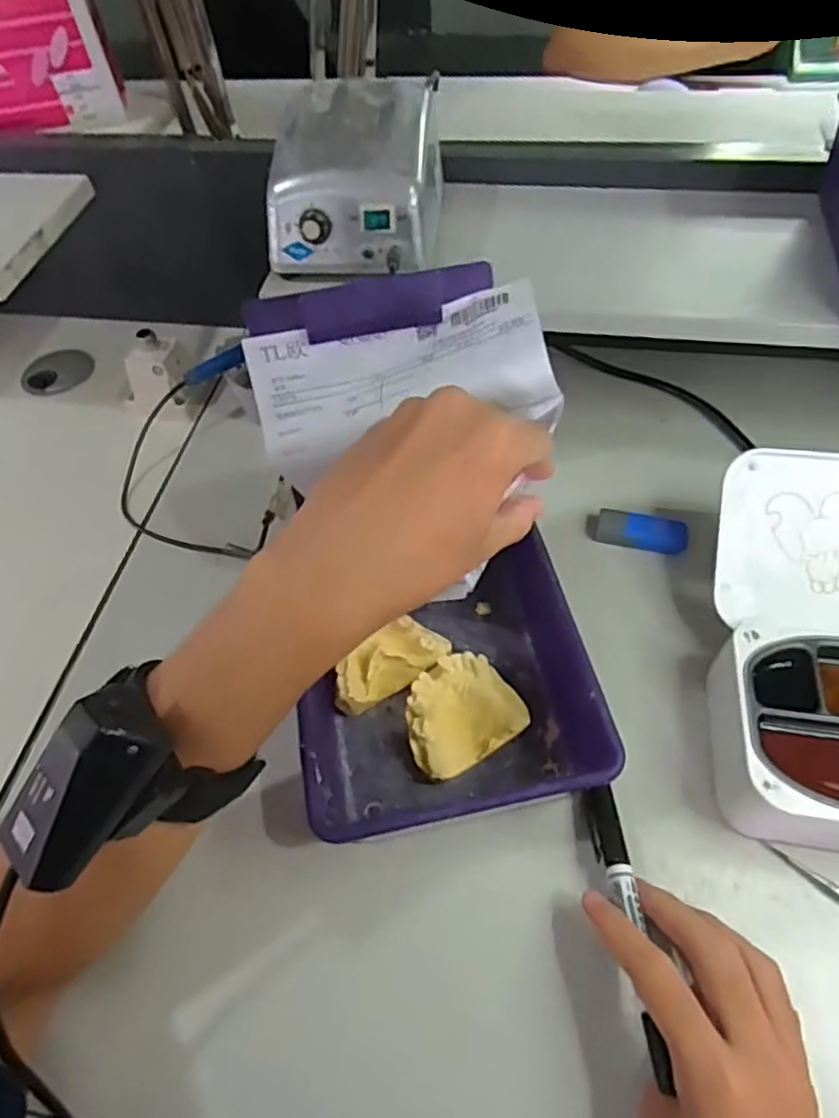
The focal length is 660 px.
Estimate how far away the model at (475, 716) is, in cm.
38.7
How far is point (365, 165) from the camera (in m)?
0.394
